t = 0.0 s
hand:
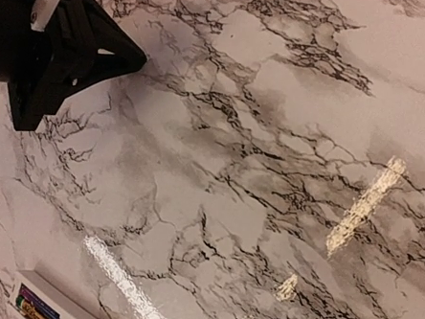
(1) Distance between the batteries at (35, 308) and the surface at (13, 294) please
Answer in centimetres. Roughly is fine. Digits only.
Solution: 3
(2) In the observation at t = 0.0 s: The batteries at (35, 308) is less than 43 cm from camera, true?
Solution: Yep
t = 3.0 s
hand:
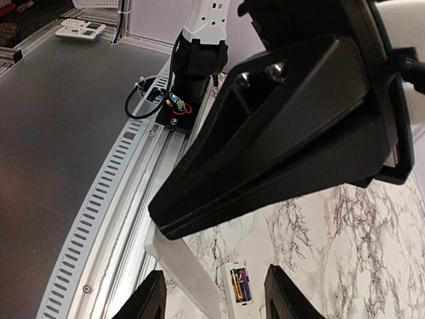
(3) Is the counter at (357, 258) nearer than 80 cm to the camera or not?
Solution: Yep
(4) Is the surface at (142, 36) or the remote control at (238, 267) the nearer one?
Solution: remote control at (238, 267)
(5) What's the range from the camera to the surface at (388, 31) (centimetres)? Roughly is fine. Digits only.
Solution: 6
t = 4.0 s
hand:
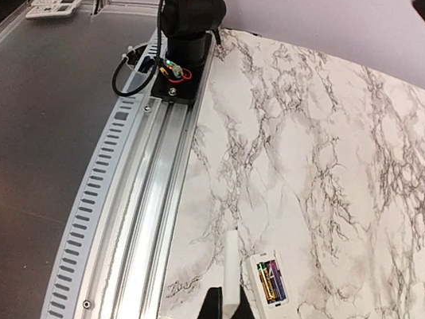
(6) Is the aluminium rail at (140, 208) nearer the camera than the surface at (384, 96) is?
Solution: Yep
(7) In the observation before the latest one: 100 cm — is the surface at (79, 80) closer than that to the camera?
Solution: Yep
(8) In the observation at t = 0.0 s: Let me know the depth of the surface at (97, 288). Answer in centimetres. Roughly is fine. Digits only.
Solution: 21
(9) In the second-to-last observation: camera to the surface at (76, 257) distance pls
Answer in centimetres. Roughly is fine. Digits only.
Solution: 26
